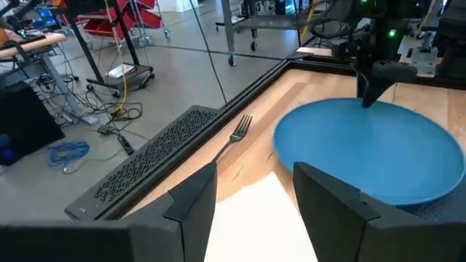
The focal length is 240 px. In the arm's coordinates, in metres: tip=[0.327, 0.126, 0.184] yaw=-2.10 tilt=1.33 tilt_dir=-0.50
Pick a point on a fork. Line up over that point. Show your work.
Fork: pixel (240, 132)
Going straight down, the gripper lands: below the image
Offset right in the image ≈ -0.019 m
Offset up in the image ≈ 0.303 m
Image right, in the arm's axes = (cos(yaw), sin(yaw)) = (cos(-2.10), sin(-2.10)) = (-0.505, -0.863)
Image up, in the arm's axes = (-sin(yaw), cos(yaw)) = (0.863, -0.505)
Move = offset right × image right + offset up × image up = -0.019 × (-0.505, -0.863) + 0.303 × (0.863, -0.505) = (0.271, -0.137) m
New position = tip + move = (0.327, 0.126) + (0.271, -0.137) = (0.598, -0.011) m
Length of the move = √(0.271² + (-0.137)²) = 0.304 m
Lined up already (within 0.02 m)? 0.304 ≥ 0.02, so no
